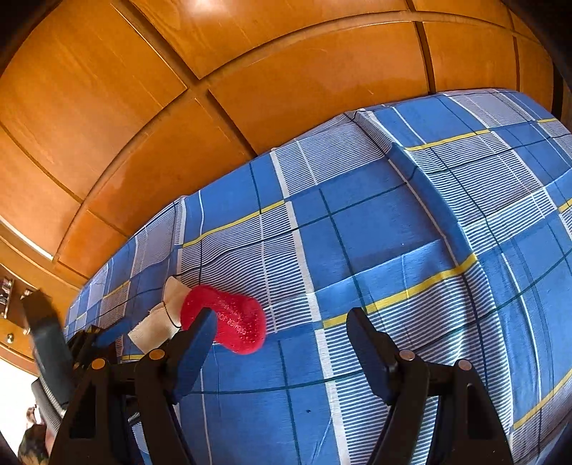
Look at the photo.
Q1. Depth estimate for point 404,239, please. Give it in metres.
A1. Depth: 0.173 m.

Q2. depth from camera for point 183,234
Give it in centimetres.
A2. Depth: 31.0 cm.

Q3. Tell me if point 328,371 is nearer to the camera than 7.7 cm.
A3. No.

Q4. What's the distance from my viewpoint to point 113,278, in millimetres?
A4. That's 404 mm.

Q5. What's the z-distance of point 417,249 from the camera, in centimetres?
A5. 16.2 cm or so.

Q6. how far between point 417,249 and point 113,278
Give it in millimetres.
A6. About 567 mm apart.

